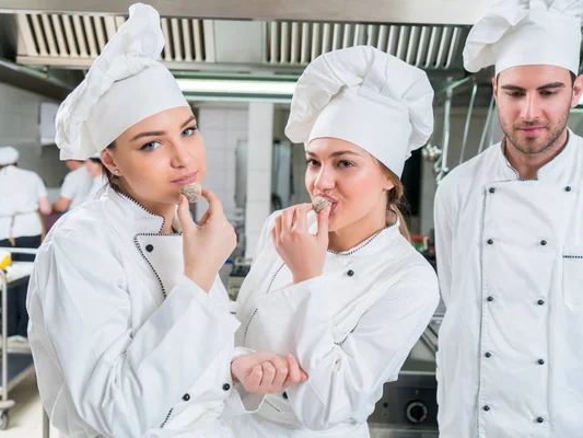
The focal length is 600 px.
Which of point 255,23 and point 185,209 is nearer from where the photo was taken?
point 185,209

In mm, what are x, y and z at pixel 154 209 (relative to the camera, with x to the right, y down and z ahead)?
(-295, -20, 1292)

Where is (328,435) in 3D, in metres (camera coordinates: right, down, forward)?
(0.09, 0.51, 1.41)

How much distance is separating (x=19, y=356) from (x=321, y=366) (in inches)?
162

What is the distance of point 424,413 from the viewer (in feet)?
7.67

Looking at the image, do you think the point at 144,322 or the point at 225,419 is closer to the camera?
the point at 144,322

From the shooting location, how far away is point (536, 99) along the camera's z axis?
172cm

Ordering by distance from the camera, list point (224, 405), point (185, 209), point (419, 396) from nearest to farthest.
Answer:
point (185, 209)
point (224, 405)
point (419, 396)

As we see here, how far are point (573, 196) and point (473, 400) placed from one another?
2.27ft

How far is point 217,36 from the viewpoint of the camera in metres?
2.50

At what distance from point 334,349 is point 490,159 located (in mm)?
1020

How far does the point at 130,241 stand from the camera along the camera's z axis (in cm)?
122

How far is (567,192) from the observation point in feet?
5.95

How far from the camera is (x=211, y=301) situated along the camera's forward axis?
1.11 metres

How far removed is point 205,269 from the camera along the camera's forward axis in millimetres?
1108

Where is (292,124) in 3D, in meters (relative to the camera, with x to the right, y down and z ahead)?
(0.00, -0.25, 1.60)

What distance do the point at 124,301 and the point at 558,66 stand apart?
1.39 meters

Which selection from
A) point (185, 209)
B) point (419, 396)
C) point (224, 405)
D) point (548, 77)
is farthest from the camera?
point (419, 396)

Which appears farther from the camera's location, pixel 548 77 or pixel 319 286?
pixel 548 77

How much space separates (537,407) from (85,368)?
134 centimetres

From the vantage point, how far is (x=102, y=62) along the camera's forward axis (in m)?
1.15

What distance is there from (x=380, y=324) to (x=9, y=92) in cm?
739

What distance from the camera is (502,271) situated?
1.84 m
